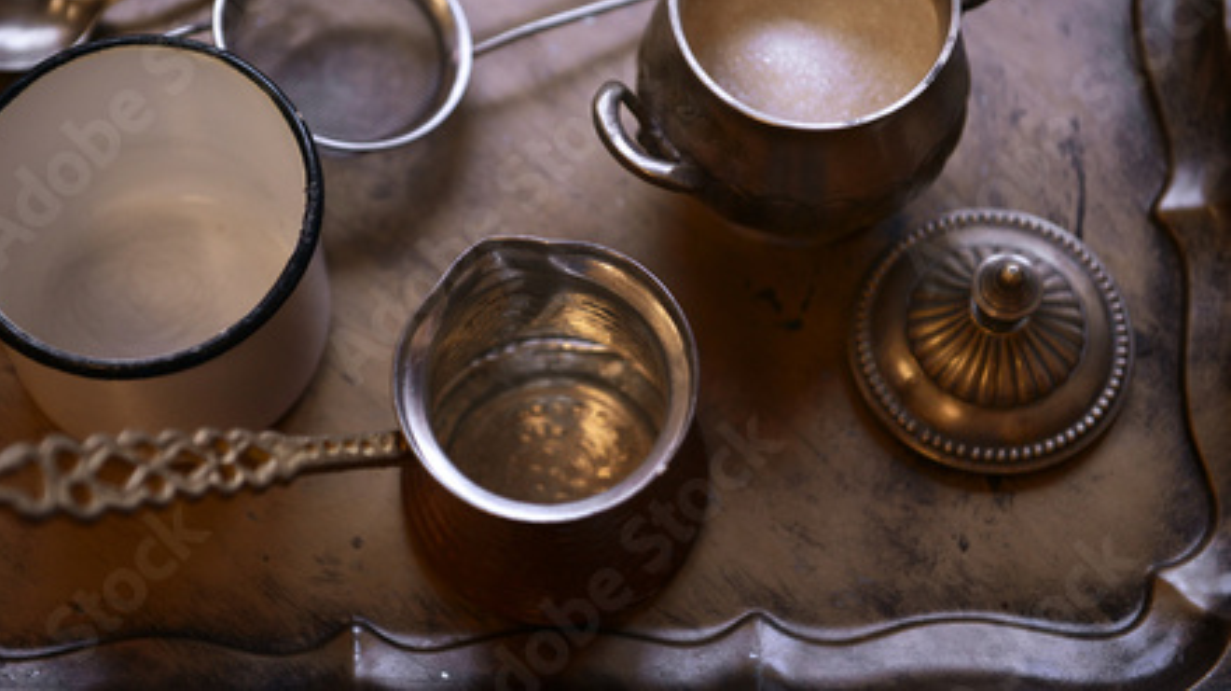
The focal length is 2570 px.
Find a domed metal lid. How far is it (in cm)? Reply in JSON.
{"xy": [991, 342], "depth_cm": 58.2}
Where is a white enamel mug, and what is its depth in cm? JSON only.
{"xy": [138, 233], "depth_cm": 60.6}
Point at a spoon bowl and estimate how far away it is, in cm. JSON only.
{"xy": [15, 23], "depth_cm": 62.8}
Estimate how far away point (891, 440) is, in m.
0.591
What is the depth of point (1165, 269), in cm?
60.5
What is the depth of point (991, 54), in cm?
62.9
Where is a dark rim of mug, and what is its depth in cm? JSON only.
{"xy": [177, 356], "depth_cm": 54.6}
